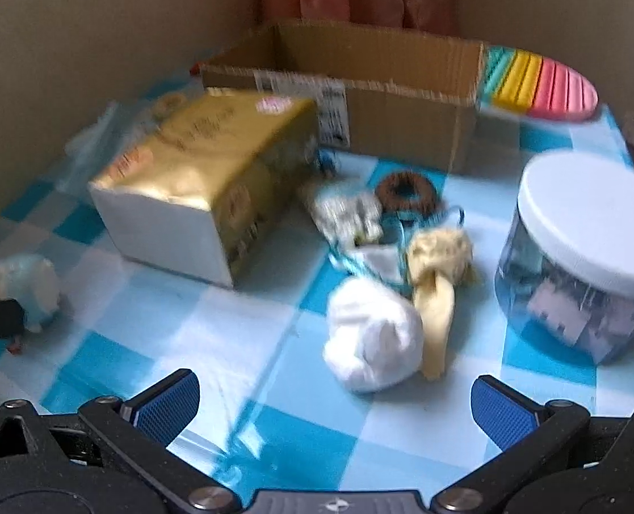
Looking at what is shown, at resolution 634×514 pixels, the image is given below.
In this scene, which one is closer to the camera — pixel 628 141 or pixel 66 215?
pixel 66 215

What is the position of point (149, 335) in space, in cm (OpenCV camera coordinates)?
(-9.4, 4.3, 22.1)

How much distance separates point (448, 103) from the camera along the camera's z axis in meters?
0.265

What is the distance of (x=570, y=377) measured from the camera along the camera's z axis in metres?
0.182

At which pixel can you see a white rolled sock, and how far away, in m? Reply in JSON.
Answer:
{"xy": [372, 338], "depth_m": 0.171}

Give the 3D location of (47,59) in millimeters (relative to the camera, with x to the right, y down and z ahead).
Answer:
(-280, -207, 336)

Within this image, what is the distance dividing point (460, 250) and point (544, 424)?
0.471 feet

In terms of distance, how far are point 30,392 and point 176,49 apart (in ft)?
1.613

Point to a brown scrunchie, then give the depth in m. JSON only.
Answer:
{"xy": [406, 193], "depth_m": 0.287}

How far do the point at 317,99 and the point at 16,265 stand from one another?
238mm

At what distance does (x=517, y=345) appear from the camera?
7.87 inches

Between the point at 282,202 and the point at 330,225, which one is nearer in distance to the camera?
the point at 330,225

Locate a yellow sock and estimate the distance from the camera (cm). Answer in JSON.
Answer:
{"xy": [437, 281], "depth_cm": 20.8}

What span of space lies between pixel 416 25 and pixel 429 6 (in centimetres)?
16.4

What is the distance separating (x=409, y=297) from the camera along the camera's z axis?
0.693 ft

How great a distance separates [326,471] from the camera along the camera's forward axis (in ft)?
0.534

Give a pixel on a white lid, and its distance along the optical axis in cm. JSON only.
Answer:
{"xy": [599, 253], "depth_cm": 14.9}

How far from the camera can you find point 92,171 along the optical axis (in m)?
0.279

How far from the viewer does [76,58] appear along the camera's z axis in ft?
1.217

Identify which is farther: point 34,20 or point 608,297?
point 34,20

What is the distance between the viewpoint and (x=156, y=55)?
1.603ft
